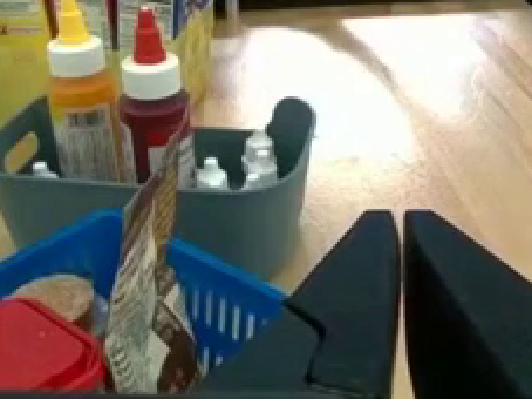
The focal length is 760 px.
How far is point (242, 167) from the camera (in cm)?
40.5
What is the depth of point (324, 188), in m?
0.444
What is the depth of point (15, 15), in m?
0.505
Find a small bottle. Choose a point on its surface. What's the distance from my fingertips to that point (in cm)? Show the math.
Where the fingertips would meet: at (393, 244), depth ≈ 11.0 cm
Small bottle: at (158, 102), depth ≈ 35.5 cm
Ahead = object depth - fingertip depth = 35.5 - 11.0 = 24.5 cm
Right of the fingertips ≈ -8.7 cm
Down from the fingertips ≈ -2.3 cm
Distance = √(ahead² + right² + down²) = √(24.5² + (-8.7)² + (-2.3)²) = 26.1 cm
